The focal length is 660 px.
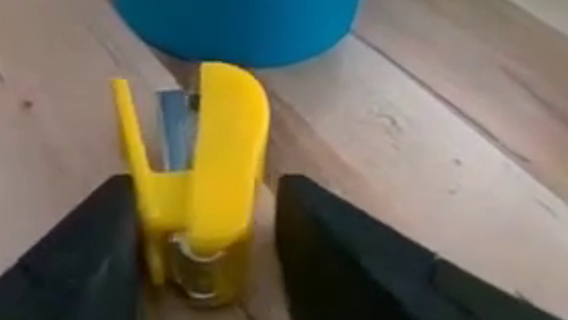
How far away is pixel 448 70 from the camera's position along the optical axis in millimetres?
135

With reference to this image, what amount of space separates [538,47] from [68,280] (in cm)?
11.1

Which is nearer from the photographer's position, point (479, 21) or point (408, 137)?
point (408, 137)

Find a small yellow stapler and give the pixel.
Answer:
(194, 180)

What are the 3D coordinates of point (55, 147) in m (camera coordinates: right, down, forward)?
(-0.040, -0.002, 0.110)

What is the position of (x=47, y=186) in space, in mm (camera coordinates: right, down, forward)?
(-39, 5, 105)

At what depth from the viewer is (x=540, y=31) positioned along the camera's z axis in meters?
0.147

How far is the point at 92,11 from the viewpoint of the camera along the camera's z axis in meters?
0.137

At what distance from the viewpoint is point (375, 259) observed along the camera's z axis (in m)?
0.079

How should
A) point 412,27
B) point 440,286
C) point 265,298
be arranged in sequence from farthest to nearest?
point 412,27, point 265,298, point 440,286

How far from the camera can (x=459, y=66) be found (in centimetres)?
13.7

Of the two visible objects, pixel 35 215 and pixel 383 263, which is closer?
pixel 383 263

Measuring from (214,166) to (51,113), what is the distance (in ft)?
0.128

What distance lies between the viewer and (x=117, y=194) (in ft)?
0.308

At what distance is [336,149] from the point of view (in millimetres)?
117

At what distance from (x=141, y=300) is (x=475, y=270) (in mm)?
49

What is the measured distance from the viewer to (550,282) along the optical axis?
0.104m
